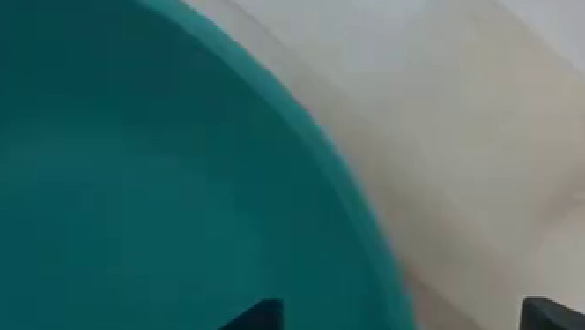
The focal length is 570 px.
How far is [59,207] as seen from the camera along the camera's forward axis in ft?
0.530

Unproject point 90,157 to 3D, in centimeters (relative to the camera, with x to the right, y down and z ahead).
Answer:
(-5.3, -0.1, 16.0)

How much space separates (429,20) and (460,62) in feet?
0.044

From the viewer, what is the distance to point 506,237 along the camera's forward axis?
14.8 cm

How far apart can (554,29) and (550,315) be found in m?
0.085

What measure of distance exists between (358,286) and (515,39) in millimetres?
76

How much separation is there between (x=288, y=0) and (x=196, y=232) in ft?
0.215

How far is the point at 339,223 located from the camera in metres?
0.150

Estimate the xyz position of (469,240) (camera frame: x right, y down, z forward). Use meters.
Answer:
(0.048, 0.020, 0.149)

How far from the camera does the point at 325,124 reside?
152mm

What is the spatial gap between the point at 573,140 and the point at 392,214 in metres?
0.052

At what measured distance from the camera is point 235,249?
0.514 ft

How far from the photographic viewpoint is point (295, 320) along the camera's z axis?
15.4 centimetres

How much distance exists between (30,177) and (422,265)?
0.108m

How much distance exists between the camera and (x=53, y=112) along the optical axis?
0.523ft

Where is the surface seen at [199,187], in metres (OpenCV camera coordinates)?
(-0.024, 0.006, 0.157)

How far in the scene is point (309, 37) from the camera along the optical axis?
5.97 inches

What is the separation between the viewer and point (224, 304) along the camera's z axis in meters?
0.158
